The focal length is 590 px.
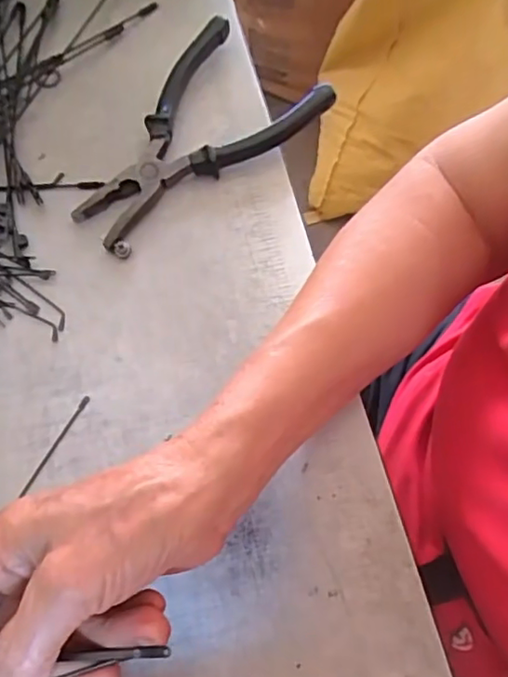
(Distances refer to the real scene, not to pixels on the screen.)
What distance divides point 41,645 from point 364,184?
1107mm

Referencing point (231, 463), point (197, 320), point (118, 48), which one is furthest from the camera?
point (118, 48)

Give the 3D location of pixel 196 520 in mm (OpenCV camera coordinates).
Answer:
(-21, 68, 216)

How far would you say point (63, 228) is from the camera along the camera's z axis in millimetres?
376

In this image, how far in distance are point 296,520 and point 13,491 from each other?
0.494ft

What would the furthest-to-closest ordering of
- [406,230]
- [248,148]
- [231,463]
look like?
1. [248,148]
2. [406,230]
3. [231,463]

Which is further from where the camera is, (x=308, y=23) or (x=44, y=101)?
(x=308, y=23)

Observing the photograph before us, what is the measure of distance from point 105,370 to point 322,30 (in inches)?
44.68

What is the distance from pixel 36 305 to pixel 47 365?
0.127ft

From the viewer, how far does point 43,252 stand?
0.366 m

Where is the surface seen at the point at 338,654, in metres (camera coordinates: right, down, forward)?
(0.041, 0.153, 0.274)

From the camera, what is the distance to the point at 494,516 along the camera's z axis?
0.270m

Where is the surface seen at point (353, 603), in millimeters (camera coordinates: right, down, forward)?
(49, 132, 284)

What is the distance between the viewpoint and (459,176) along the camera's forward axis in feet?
0.977

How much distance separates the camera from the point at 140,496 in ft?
0.686

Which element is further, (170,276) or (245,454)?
(170,276)

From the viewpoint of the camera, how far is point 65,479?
0.309 metres

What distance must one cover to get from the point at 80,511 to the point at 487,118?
0.859 feet

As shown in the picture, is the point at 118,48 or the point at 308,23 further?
the point at 308,23

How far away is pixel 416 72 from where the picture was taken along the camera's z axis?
1.017 m

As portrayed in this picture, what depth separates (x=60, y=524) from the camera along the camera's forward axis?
8.10 inches

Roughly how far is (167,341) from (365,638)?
19.0cm

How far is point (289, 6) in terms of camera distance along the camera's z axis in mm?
1174
